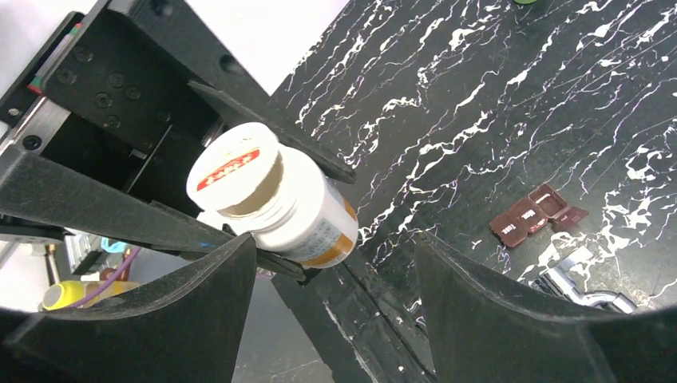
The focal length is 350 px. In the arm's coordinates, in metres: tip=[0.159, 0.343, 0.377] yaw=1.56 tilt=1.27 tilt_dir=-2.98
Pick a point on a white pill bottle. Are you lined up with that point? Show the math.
White pill bottle: at (257, 183)
Going straight down, the gripper lands at: (472, 291)
Gap right in the image ~ -0.007 m
Gap up in the image ~ 0.013 m
Image right, in the arm's axes = (cos(yaw), sin(yaw)) = (cos(1.56), sin(1.56)) = (0.011, 1.000)
Image up, in the arm's axes = (-sin(yaw), cos(yaw)) = (-1.000, 0.011)
Move = gap right * image right + gap up * image up = -0.007 * (0.011, 1.000) + 0.013 * (-1.000, 0.011) = (-0.013, -0.007) m
New position = tip + move = (0.159, 0.343) + (-0.013, -0.007) = (0.146, 0.336) m
Length of the move = sqrt((-0.013)**2 + (-0.007)**2) = 0.015 m
Lined up (within 0.02 m)? 0.015 < 0.02, so yes
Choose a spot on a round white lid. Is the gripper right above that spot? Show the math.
Round white lid: at (235, 161)
Going straight down, the gripper lands at: (472, 291)
Gap right in the image ~ -0.019 m
Gap up in the image ~ 0.025 m
Image right, in the arm's axes = (cos(yaw), sin(yaw)) = (cos(1.56), sin(1.56)) = (0.011, 1.000)
Image up, in the arm's axes = (-sin(yaw), cos(yaw)) = (-1.000, 0.011)
Move = gap right * image right + gap up * image up = -0.019 * (0.011, 1.000) + 0.025 * (-1.000, 0.011) = (-0.025, -0.019) m
New position = tip + move = (0.159, 0.343) + (-0.025, -0.019) = (0.134, 0.324) m
Length of the move = sqrt((-0.025)**2 + (-0.019)**2) = 0.031 m
Lined up (within 0.02 m)? 0.031 >= 0.02, so no
